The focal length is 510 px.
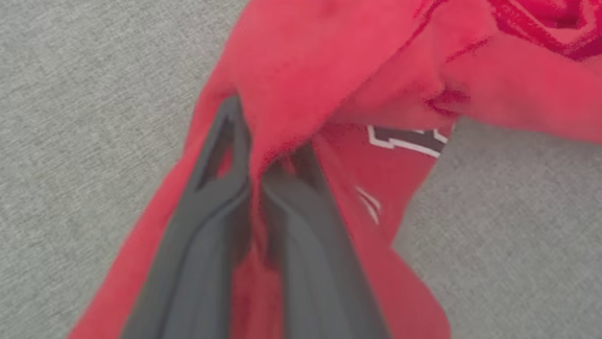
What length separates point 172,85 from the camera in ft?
0.693

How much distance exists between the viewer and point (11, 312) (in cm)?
18.7

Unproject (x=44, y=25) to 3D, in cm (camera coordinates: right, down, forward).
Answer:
(-11.5, -6.3, 21.5)

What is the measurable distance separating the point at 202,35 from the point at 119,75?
4.0 centimetres

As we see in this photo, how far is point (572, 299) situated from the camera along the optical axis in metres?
0.213

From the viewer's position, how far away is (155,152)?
0.667 feet

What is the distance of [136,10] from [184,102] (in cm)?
5.2

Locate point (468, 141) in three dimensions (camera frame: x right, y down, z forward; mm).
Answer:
(70, -12, 218)

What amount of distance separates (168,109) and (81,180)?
44 millimetres

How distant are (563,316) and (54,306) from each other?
191mm

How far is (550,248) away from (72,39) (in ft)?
0.716

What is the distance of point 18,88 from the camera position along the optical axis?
0.206 meters

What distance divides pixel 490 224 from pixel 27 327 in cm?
17.7

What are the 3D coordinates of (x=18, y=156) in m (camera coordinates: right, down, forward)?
(-0.113, -0.005, 0.199)

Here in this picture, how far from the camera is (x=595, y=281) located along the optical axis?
8.49 inches

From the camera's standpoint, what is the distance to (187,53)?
0.706 ft

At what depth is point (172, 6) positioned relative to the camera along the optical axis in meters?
0.221

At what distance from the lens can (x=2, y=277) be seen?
7.43 inches
